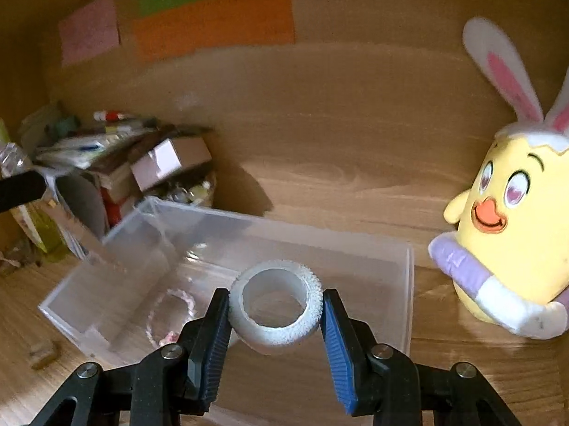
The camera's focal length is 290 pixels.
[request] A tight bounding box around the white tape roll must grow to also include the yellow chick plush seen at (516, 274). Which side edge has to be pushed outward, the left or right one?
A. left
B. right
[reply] B
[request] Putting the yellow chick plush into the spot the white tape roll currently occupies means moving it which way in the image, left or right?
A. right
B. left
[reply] B
